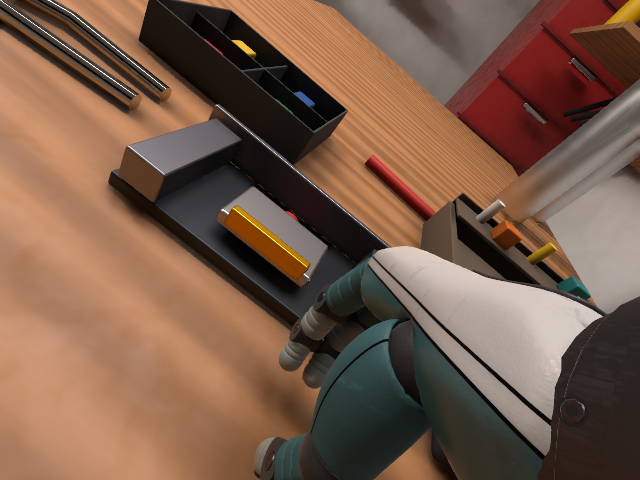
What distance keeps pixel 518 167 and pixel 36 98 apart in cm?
287.0

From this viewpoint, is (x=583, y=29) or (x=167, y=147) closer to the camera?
(x=167, y=147)

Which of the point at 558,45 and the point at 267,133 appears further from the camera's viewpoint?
the point at 558,45

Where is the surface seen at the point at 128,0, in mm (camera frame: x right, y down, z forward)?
(-243, -303, 419)

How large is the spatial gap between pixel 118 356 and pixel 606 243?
199.7 centimetres

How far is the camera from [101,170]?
0.228 m

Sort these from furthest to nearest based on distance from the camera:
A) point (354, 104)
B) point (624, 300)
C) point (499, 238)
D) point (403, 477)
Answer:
point (624, 300) → point (354, 104) → point (499, 238) → point (403, 477)

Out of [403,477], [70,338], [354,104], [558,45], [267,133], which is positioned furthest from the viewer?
[558,45]

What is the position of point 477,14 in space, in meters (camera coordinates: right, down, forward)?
(1.712, -2.451, 3.590)

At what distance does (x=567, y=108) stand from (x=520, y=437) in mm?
2910

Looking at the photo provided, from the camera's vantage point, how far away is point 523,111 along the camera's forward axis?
233.9 cm

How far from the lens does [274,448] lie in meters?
0.129

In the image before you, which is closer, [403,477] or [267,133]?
[403,477]

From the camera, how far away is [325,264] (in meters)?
0.286

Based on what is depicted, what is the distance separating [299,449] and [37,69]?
12.79 inches

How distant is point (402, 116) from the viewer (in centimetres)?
95.7

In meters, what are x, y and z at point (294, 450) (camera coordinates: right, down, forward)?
(-0.009, 0.071, 0.112)

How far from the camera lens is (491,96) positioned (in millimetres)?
2353

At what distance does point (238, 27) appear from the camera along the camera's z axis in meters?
0.479

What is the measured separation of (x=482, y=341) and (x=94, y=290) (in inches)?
7.45

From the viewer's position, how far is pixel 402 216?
0.484 meters

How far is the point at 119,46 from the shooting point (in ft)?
1.115

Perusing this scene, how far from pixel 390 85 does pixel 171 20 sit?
995 millimetres
